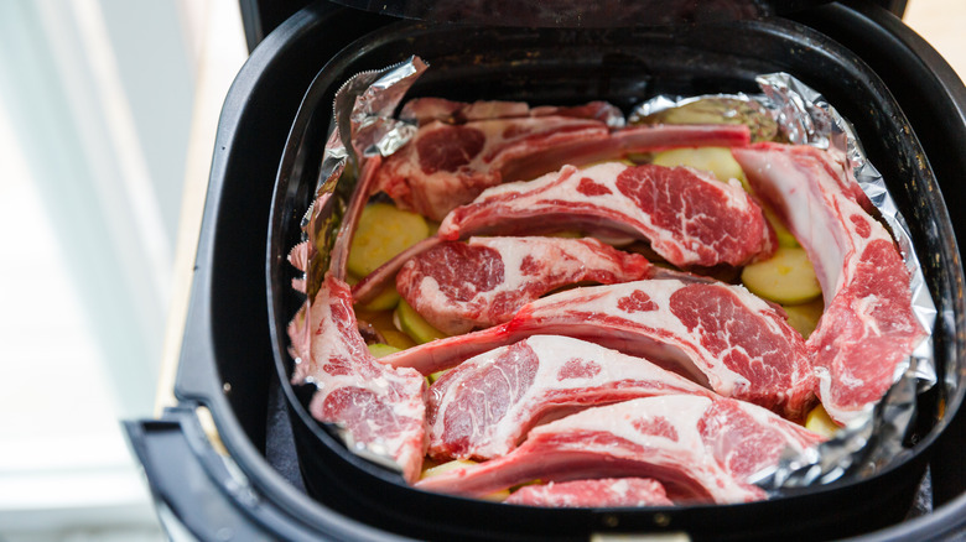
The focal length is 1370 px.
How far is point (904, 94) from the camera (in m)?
0.438
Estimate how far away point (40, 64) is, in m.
0.509
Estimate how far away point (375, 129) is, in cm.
45.8
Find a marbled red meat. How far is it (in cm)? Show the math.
Position in the image: (661, 334)
Opposite edges: (379, 360), (803, 349)
Span in pixels = √((803 − 379)² + (360 − 349)²) = 424 px
Actual span ≈ 13.0 cm
Depth = focal length × actual span / span in pixels = 1370 × 13.0 / 424 = 42.0 cm
